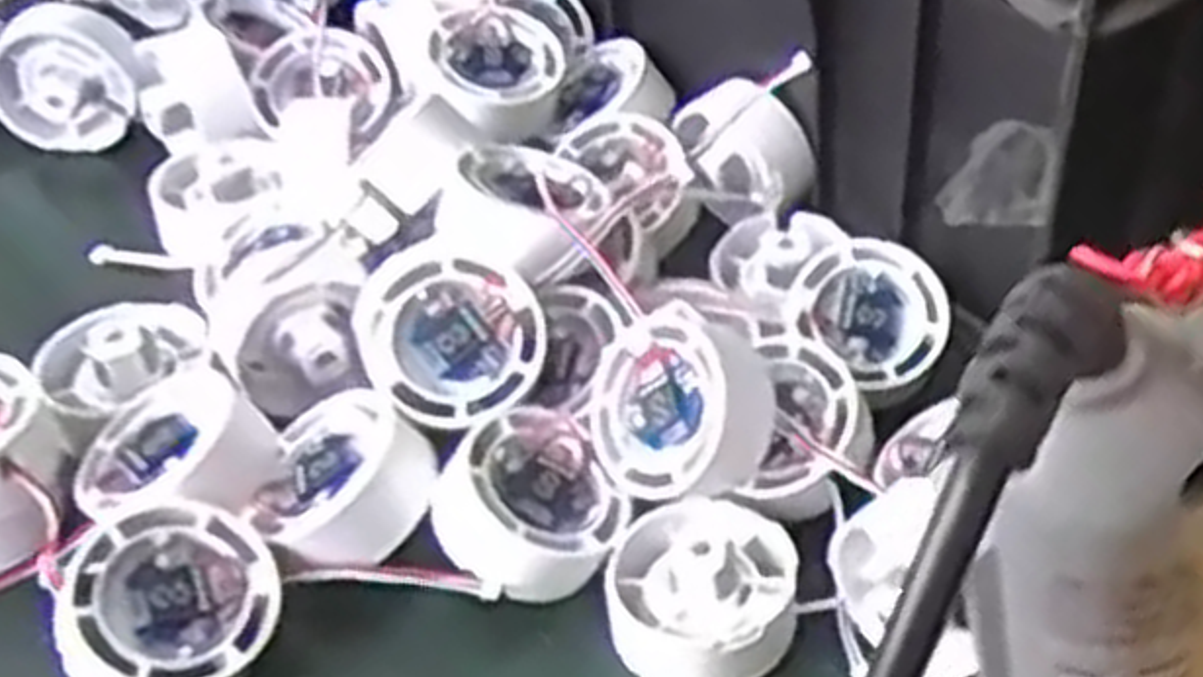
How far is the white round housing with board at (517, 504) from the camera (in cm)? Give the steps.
Endpoints: (471, 429), (579, 590)
True span ≈ 5.7 cm
Span in pixels = √((579 − 471)² + (590 − 429)²) = 194 px
Focal length ≈ 1540 px
Depth = focal length × true span ÷ span in pixels = 1540 × 5.7 ÷ 194 = 45.2 cm
